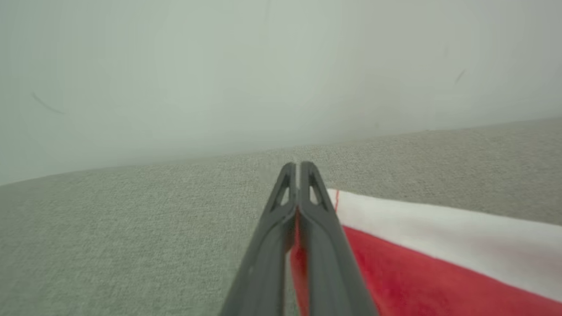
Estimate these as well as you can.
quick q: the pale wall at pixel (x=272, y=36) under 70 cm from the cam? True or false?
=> true
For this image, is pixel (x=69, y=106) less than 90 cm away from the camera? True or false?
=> true
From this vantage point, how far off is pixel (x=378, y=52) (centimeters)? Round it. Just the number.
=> 33
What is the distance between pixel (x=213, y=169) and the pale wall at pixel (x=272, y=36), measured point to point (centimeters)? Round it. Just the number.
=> 19
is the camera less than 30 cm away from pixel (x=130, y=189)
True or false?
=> true
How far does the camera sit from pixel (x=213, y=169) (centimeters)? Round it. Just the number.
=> 22
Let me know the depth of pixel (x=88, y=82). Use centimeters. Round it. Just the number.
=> 34
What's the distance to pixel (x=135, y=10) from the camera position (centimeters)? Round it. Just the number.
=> 30
